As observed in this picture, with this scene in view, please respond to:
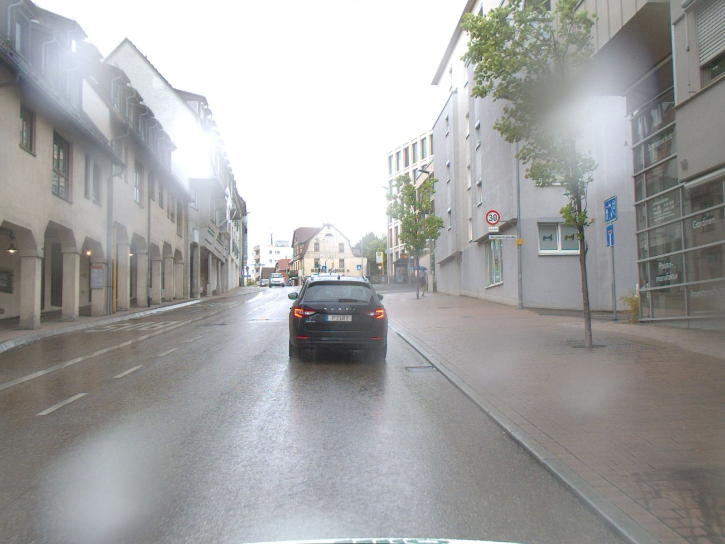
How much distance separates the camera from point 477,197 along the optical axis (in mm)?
36569

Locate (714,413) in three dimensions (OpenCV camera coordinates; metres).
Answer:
(3.67, 1.41, 7.69)

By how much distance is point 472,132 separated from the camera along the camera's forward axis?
3735cm

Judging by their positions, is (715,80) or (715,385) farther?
(715,80)

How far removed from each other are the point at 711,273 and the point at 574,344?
16.5ft

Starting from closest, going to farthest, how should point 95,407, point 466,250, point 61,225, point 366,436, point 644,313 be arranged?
point 95,407
point 366,436
point 644,313
point 61,225
point 466,250

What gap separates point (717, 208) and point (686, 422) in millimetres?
9698

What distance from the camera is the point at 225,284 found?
201ft

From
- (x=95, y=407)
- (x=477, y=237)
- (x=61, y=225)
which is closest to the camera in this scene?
(x=95, y=407)

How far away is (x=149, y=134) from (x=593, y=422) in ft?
117

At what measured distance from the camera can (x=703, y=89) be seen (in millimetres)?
12392

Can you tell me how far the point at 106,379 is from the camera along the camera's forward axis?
11.3m

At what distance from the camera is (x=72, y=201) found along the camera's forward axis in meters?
24.5

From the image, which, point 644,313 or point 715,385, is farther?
point 644,313

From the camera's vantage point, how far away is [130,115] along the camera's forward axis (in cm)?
3526

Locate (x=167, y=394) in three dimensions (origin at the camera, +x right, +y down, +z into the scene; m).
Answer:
(-2.53, 1.51, 9.47)

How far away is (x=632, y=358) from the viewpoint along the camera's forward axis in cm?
1196

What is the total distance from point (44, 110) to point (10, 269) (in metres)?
7.28

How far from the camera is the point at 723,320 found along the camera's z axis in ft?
50.0

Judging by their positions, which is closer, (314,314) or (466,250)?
(314,314)

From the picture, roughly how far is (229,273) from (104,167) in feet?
121

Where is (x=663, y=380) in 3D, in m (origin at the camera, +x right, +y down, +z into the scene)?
(4.02, 1.38, 9.83)

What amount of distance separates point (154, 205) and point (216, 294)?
21.8m
